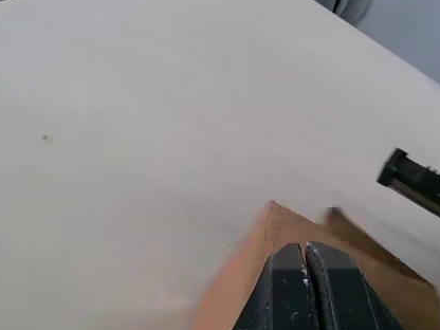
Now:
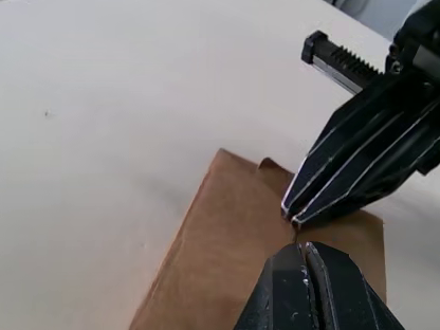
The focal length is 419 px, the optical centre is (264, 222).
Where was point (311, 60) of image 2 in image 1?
moved
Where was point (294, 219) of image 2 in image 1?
out of view
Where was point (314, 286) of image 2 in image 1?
on the gripper
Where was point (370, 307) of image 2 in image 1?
on the gripper
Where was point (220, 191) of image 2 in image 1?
hidden
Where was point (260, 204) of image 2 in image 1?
hidden
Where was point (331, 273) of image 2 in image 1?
on the gripper
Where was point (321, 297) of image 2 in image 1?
on the gripper
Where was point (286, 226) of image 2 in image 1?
out of view
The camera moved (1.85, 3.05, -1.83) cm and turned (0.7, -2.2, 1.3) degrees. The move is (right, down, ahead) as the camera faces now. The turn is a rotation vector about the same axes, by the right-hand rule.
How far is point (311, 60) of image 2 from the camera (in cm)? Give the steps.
In image 1: it moved, so can't triangulate
Depth by eye ≈ 18.6 cm
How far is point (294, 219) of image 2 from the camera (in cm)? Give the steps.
In image 1: out of view, so can't triangulate
Depth by eye ≈ 12.7 cm
